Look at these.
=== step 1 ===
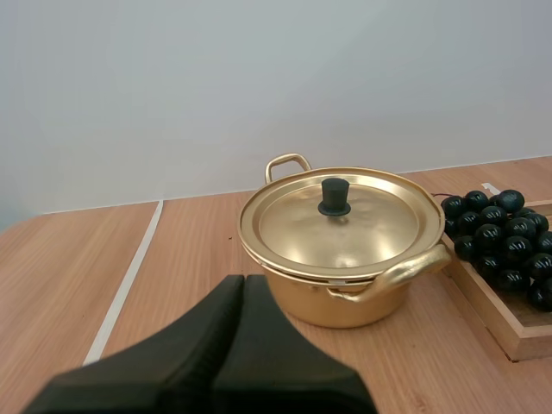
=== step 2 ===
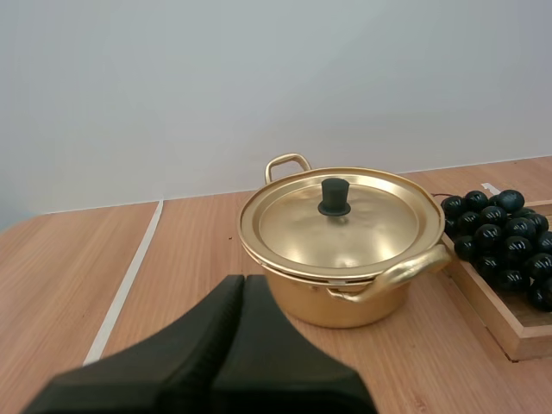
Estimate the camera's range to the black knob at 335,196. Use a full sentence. The black knob at 335,196 is at a depth of 10.7 inches.
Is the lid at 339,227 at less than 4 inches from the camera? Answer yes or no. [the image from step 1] no
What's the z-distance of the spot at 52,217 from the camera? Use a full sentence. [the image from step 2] By my estimate, the spot at 52,217 is 19.1 inches from the camera.
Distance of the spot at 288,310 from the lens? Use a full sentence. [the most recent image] The spot at 288,310 is at a depth of 11.1 inches.
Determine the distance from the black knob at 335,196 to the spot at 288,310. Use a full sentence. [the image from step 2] The segment joining the black knob at 335,196 and the spot at 288,310 has a length of 4.1 inches.
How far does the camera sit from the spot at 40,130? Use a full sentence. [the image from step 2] From the lens, the spot at 40,130 is about 16.9 inches away.
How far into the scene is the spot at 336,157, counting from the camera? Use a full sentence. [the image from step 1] The depth of the spot at 336,157 is 19.1 inches.
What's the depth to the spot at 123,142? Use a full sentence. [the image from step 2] The camera is separated from the spot at 123,142 by 17.7 inches.
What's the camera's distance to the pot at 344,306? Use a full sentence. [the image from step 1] The camera sees the pot at 344,306 at a depth of 9.7 inches.
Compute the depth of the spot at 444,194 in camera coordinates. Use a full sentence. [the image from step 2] The image puts the spot at 444,194 at a depth of 17.2 inches.
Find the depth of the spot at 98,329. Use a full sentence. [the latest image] The spot at 98,329 has a depth from the camera of 11.6 inches.
